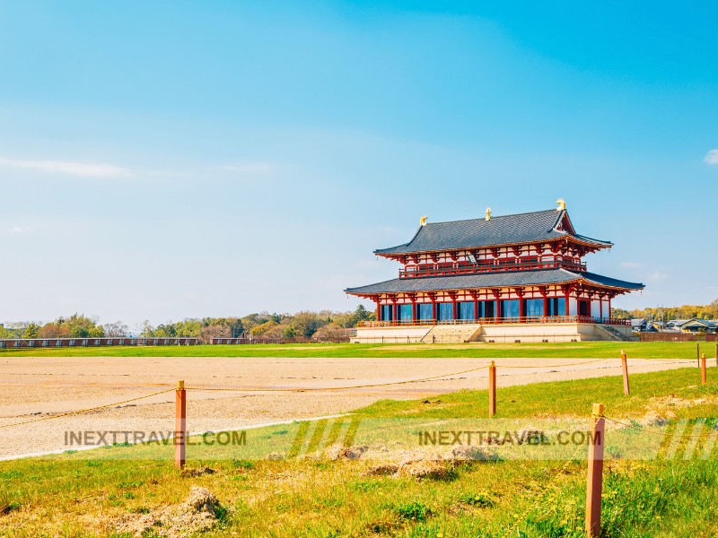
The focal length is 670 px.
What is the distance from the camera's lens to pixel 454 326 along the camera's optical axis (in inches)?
2891

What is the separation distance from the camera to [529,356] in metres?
41.8

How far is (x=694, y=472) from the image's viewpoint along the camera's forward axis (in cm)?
716

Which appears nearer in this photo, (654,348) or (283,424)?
(283,424)

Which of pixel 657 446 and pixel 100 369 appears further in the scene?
pixel 100 369

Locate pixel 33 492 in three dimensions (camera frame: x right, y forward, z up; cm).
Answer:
(-351, 713, -242)

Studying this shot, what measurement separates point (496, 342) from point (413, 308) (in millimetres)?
17003

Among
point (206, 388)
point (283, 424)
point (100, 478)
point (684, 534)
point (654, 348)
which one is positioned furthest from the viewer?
point (654, 348)

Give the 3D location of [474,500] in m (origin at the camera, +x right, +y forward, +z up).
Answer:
(1.09, 6.45, -2.20)

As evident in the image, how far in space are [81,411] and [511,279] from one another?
60781mm

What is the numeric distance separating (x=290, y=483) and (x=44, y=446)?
557cm

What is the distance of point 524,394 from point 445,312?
61515mm

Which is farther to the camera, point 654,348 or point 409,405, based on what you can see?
point 654,348

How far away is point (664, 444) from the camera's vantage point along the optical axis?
8672 millimetres

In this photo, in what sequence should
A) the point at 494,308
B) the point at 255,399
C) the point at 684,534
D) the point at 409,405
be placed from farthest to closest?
the point at 494,308 > the point at 255,399 > the point at 409,405 > the point at 684,534

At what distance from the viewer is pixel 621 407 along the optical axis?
1195cm

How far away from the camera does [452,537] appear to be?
539 centimetres

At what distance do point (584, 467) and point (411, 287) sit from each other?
70421 millimetres

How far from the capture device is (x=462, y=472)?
7.54 meters

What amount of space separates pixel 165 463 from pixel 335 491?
2.92 metres

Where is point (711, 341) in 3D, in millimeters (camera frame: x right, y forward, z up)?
(28511, 55956, -5864)

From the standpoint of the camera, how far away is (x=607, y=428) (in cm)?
975

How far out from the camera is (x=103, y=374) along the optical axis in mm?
29618
